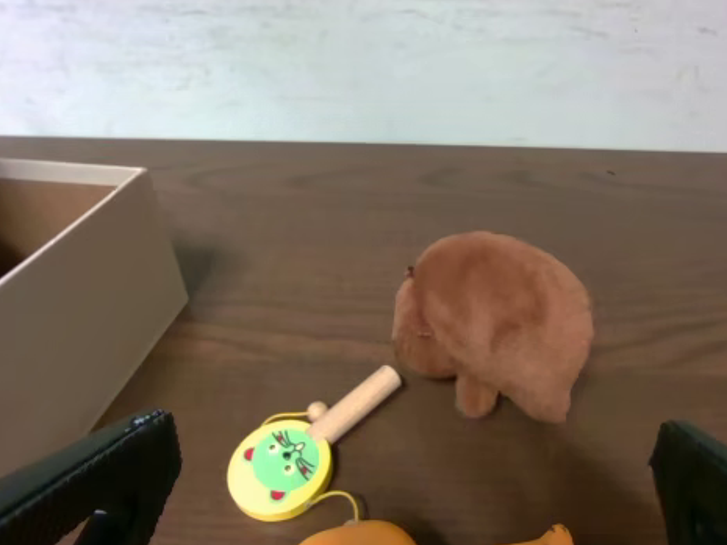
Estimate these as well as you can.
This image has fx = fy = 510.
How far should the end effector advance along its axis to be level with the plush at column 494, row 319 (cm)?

Something like 14.2 cm.

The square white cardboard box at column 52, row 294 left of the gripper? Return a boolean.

True

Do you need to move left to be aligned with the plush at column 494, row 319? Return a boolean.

False

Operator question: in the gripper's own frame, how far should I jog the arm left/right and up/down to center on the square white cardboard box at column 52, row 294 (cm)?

Move 16.8 cm left and 3.7 cm down.

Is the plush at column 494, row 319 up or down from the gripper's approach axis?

It's down.

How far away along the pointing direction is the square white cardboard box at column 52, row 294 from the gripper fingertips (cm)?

Roughly 13.6 cm ahead of the tips.

